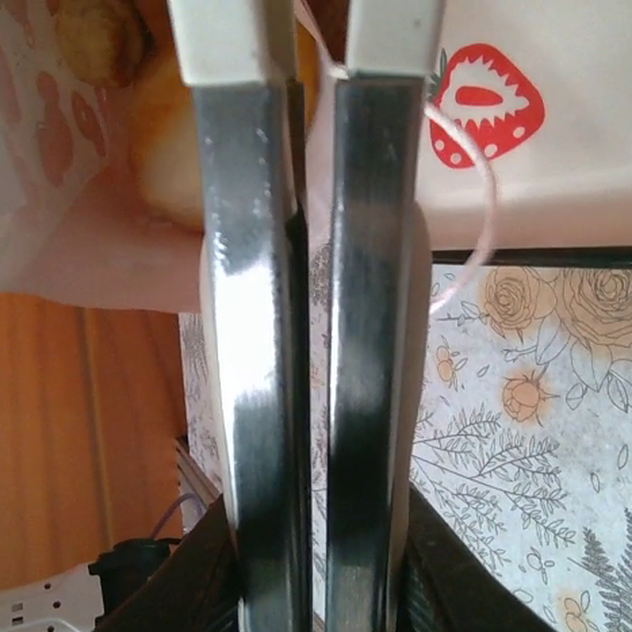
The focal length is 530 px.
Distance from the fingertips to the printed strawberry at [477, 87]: 17.6 centimeters.
